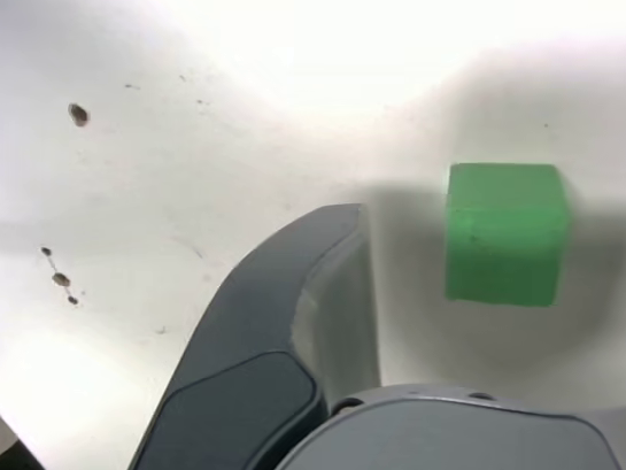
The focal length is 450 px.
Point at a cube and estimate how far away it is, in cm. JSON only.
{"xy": [509, 217], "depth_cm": 14.7}
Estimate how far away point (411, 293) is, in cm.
22.3
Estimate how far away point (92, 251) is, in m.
0.254
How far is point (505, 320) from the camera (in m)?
0.220
